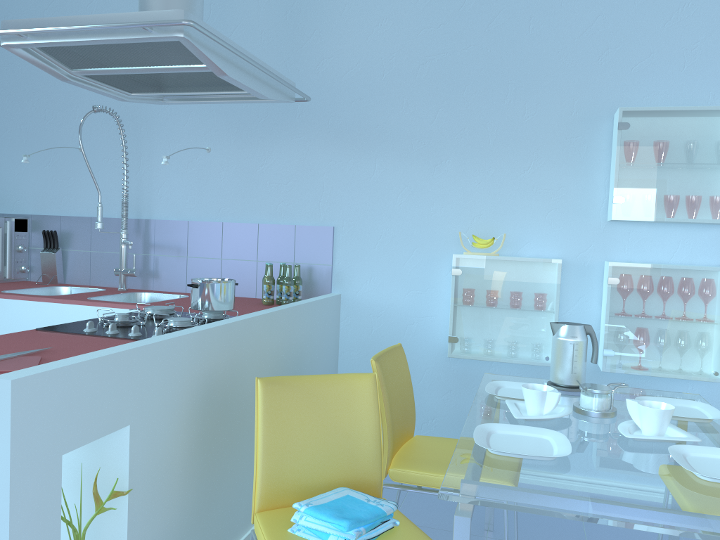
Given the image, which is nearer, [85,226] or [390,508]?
[390,508]

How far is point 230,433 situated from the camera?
195cm

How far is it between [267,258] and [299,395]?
1.50 meters

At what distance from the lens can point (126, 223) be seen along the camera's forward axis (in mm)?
3156

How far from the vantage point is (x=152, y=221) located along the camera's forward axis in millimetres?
3252

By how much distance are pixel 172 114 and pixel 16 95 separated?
3.25 ft

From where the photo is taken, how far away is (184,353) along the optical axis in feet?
5.45

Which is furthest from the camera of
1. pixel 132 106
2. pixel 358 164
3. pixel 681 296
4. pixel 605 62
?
pixel 132 106

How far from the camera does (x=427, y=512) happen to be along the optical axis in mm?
2468

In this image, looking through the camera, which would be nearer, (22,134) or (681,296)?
(681,296)

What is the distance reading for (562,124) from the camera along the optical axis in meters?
2.70

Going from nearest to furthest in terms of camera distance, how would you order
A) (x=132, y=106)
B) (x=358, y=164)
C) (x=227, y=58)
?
1. (x=227, y=58)
2. (x=358, y=164)
3. (x=132, y=106)

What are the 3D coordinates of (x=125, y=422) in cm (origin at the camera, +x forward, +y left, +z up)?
(143, 54, -35)

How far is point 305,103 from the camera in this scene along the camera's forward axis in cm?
301

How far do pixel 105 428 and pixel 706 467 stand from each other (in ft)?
4.40

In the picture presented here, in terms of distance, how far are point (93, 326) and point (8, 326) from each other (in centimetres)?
116

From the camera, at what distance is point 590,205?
8.81 feet

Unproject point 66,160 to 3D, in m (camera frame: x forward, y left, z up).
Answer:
(3.39, 1.60, 0.59)

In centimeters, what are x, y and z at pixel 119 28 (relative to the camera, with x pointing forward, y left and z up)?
(162, 62, 63)

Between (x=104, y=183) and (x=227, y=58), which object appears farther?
(x=104, y=183)

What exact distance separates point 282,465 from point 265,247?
1.61m

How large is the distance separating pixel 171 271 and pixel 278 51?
123 centimetres

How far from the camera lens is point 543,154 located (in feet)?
8.95
